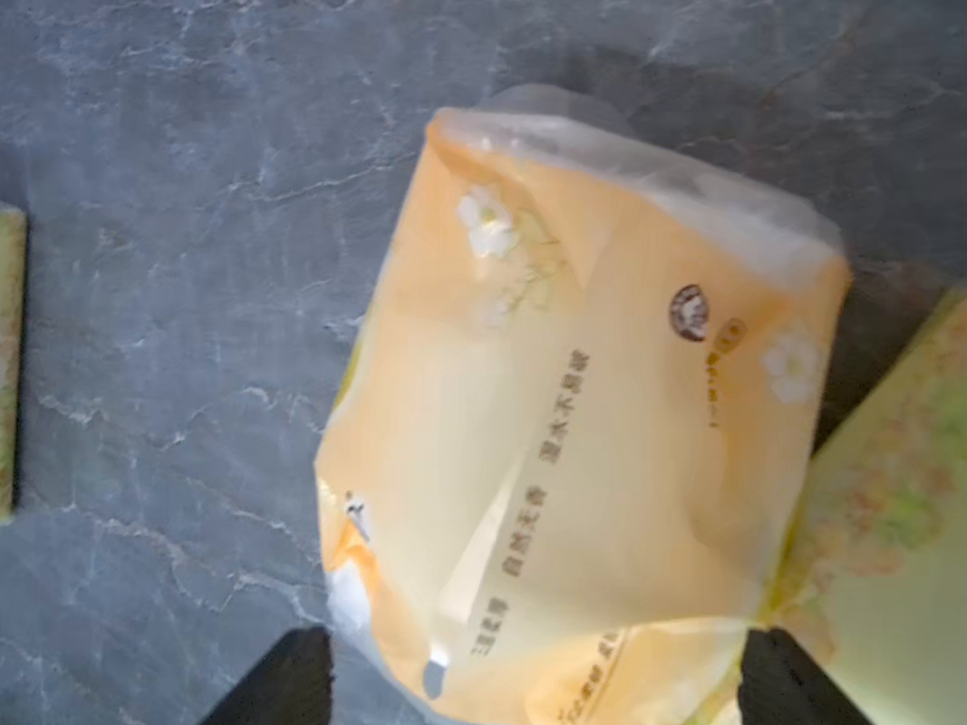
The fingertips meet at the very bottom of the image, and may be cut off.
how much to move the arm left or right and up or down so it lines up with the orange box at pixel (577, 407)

right: 0.005 meters, then up: 0.021 meters

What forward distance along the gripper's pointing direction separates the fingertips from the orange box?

approx. 0.040 meters

